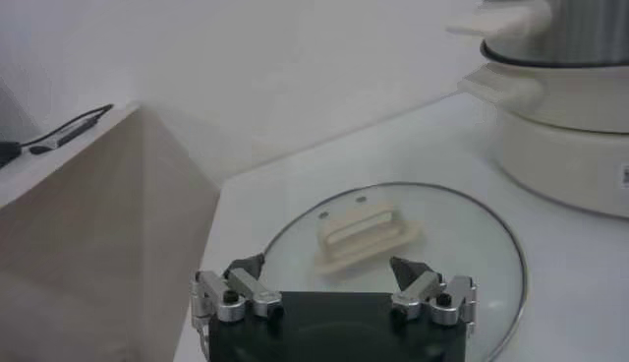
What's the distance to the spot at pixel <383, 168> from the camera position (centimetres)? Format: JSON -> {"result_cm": 49.5}
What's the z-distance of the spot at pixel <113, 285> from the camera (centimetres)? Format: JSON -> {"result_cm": 78.2}
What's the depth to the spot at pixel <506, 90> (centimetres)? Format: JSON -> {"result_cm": 28.7}
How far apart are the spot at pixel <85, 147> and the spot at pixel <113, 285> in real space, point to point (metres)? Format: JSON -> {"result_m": 0.522}
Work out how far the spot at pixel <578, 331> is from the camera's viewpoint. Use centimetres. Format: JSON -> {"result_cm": 23.2}
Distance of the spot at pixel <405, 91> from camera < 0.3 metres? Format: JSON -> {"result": false}
